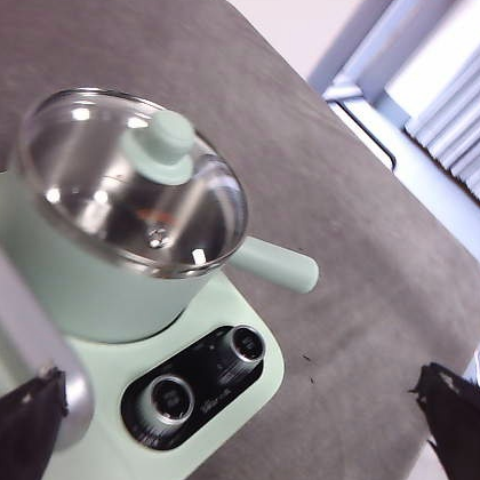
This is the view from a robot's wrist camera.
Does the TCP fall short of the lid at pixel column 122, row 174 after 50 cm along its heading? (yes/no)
No

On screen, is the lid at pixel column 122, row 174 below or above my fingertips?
The lid at pixel column 122, row 174 appears above the fingertips in the image.

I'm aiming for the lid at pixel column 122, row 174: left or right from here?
The answer is left.

